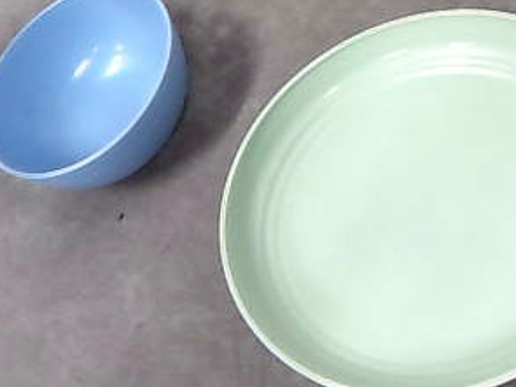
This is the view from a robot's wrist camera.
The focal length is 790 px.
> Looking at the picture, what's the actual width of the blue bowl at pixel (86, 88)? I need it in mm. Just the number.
129
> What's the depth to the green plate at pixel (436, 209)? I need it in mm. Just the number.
380
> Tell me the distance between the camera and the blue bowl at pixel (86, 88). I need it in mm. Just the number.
516
